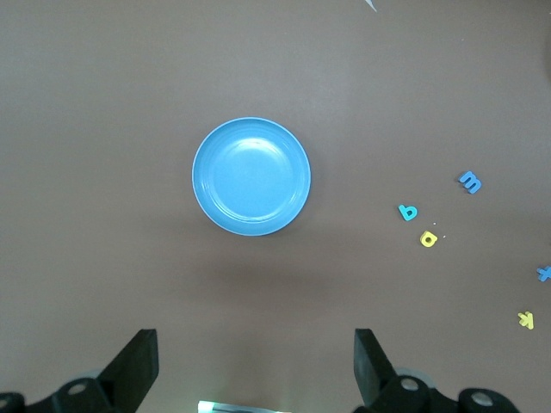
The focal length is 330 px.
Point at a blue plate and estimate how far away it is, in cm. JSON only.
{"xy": [250, 176], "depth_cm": 57.5}
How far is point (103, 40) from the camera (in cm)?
54.4
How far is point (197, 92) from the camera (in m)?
0.556
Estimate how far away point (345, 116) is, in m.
0.560
